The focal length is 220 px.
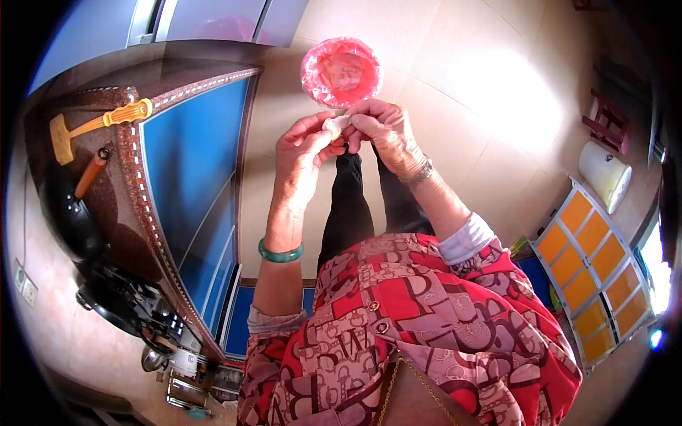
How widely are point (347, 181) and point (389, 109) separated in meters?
0.55

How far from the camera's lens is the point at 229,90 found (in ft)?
1.91

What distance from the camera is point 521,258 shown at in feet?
5.44

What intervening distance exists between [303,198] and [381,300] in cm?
15.9

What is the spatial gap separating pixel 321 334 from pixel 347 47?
0.72 metres

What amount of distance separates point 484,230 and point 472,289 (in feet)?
0.38

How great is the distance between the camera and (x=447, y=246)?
288 millimetres

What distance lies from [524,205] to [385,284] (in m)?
1.79

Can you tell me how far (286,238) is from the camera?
27.8cm

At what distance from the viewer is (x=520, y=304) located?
16.3 centimetres

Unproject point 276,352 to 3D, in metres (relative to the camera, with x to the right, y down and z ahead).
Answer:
(-0.081, 0.172, 0.221)

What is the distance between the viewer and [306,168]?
25.6 centimetres

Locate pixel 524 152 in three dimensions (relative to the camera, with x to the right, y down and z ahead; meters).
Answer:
(1.159, -0.386, 0.995)

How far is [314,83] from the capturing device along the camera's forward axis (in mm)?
618

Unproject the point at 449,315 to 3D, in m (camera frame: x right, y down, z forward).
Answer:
(0.100, 0.096, 0.170)

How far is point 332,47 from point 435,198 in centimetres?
59.2

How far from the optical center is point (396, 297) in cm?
20.4

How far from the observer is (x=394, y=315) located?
7.15 inches
